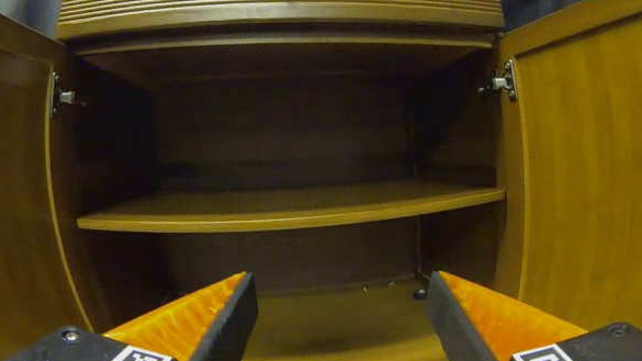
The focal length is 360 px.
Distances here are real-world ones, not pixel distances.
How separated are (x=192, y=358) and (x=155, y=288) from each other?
1.838 feet

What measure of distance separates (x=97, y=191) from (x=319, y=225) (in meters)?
0.291

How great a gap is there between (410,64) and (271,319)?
1.874ft

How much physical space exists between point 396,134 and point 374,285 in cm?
38.5

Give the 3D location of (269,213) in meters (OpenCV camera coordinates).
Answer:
(-0.060, 0.045, 0.407)

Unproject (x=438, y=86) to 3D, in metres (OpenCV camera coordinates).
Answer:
(0.199, -0.177, 0.548)

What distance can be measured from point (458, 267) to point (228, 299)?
536 mm

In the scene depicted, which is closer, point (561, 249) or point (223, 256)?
point (561, 249)

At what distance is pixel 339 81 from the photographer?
0.652 m

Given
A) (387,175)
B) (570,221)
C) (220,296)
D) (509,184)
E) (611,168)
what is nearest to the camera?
(220,296)

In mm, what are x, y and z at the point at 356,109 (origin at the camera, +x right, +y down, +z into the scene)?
(68, -157, 667)

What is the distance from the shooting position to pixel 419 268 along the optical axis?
0.755 meters

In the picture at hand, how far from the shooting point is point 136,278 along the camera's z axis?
483 millimetres

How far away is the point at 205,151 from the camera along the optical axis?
0.655 m

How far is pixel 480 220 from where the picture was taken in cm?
48.1

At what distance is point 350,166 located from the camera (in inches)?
27.16

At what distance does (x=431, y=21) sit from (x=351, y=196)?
0.279 metres

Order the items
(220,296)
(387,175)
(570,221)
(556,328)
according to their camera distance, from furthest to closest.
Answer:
(387,175)
(570,221)
(220,296)
(556,328)

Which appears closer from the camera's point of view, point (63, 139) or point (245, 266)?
point (63, 139)

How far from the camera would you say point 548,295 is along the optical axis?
13.00 inches

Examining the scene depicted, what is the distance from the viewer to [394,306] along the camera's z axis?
2.100ft

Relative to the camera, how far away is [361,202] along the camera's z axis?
43.5cm
